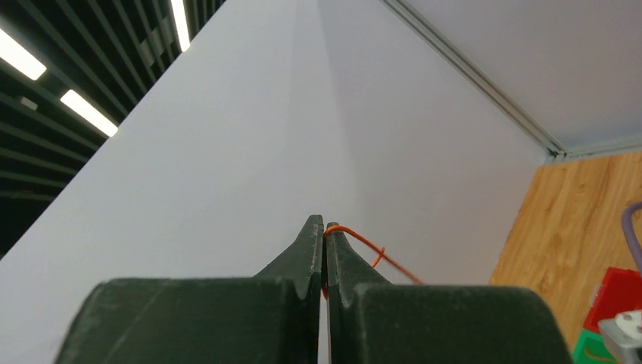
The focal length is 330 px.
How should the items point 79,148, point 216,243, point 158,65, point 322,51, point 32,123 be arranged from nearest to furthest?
point 216,243
point 322,51
point 32,123
point 79,148
point 158,65

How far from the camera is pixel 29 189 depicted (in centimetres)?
252.1

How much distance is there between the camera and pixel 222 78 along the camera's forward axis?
0.69 meters

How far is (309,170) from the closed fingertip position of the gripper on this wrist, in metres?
0.60

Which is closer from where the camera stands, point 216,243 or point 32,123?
point 216,243

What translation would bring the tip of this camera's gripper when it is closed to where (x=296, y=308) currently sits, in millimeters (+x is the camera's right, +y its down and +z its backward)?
(-3, -2, 106)

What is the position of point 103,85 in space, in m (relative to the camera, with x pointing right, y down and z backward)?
(-1.744, -0.779, -2.523)

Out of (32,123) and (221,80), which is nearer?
(221,80)

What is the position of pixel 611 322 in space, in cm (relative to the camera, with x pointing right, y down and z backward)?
(24.5, 11.8, -27.9)

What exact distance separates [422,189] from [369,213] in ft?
0.54

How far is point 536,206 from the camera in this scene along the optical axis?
883mm

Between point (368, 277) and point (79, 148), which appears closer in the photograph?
point (368, 277)

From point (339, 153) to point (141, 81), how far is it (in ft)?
9.71

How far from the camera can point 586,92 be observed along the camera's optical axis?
774mm

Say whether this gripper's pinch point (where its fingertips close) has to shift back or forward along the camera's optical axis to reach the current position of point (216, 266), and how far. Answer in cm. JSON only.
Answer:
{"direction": "forward", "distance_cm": 51.2}

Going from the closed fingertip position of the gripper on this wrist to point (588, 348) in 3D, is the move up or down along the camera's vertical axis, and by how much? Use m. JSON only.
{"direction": "down", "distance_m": 0.248}

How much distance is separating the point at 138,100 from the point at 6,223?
56.63 inches

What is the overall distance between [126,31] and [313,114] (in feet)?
7.88

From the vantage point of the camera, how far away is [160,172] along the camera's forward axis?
2.103ft

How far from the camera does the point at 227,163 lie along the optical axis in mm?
684

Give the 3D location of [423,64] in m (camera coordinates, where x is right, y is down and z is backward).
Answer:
(0.257, -0.322, -0.866)

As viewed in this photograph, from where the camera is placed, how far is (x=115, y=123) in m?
3.04

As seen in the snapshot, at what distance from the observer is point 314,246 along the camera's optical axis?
10.8 centimetres

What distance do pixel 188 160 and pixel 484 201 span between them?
756 millimetres

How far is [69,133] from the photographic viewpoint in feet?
8.25

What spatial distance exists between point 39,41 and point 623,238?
2638mm

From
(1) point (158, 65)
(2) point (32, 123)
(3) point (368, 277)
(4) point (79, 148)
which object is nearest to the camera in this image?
(3) point (368, 277)
